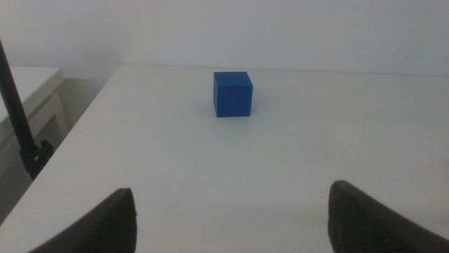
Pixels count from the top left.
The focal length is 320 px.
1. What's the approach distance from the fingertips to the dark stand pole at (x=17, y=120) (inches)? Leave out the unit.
12.1
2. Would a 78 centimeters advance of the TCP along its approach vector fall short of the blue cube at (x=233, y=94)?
nope
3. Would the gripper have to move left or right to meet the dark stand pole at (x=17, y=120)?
left
